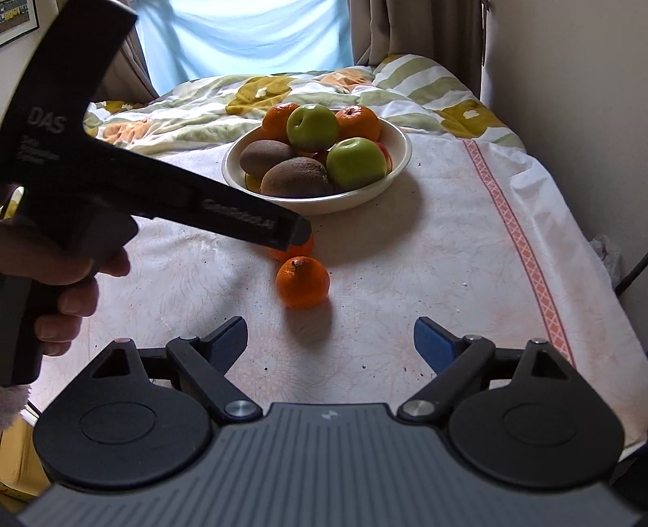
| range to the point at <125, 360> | 72 millimeters |
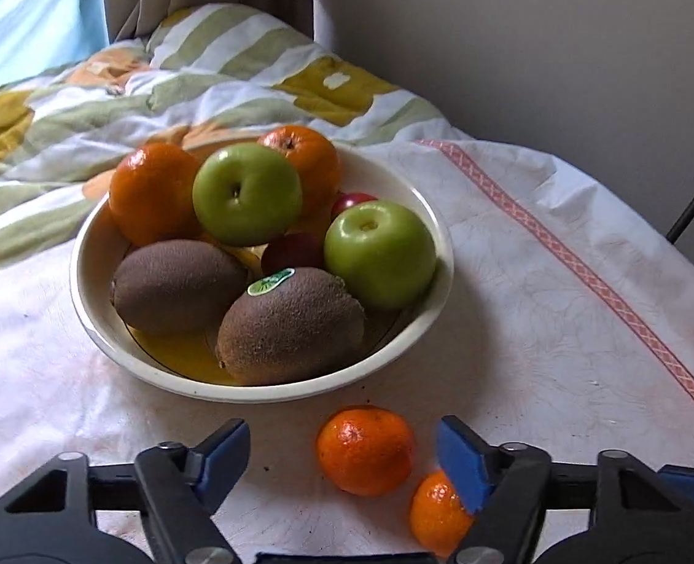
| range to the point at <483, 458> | 101 millimeters |
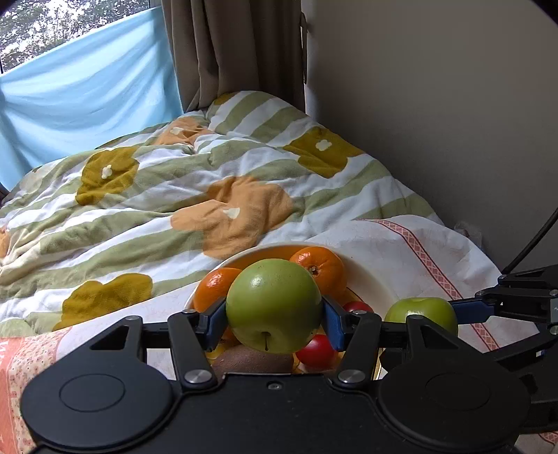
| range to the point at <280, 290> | 124 millimeters |
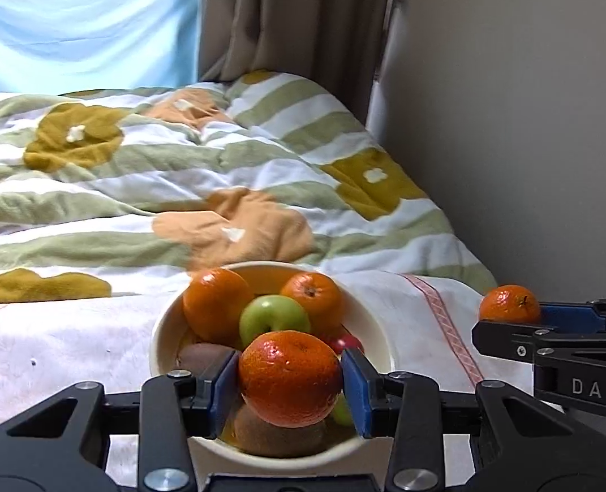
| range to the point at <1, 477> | 50 millimeters |
